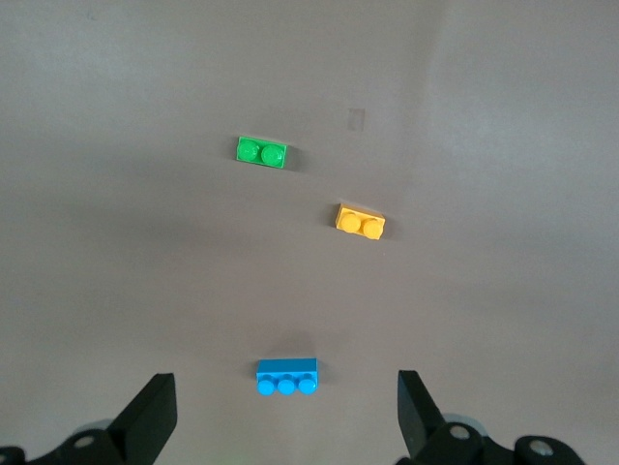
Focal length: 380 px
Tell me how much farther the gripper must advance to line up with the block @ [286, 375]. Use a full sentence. Along the gripper's pointing direction, the block @ [286, 375] lies ahead of the fingertips by 40.1 cm.
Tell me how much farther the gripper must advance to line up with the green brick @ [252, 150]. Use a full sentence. Along the gripper's pointing direction, the green brick @ [252, 150] lies ahead of the fingertips by 33.3 cm.
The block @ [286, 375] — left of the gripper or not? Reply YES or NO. YES.
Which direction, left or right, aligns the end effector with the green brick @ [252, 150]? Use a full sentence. The green brick @ [252, 150] is positioned to the gripper's left.
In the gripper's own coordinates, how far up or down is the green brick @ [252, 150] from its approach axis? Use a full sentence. The gripper's vertical error to the green brick @ [252, 150], expressed in its own frame, is 14.4 cm up.
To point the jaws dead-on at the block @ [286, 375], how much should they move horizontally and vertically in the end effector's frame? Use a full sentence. The in-plane displacement from the gripper axis to the block @ [286, 375] amounts to 3.0 cm left and 18.8 cm down.
